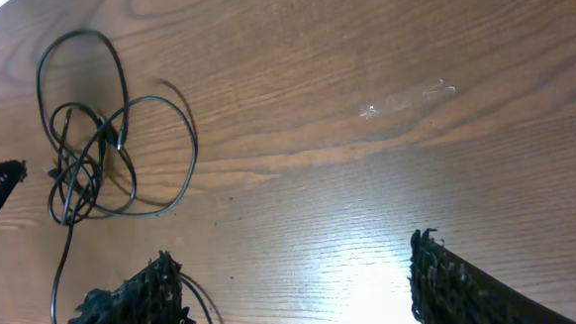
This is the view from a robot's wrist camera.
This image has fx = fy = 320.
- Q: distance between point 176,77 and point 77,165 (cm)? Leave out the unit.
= 21.1
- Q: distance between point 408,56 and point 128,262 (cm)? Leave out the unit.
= 44.3
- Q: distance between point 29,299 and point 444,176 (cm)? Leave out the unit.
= 69.9
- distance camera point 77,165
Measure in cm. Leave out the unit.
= 45.3
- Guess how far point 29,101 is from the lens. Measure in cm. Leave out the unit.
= 49.5
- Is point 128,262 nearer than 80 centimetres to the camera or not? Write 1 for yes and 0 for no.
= 1
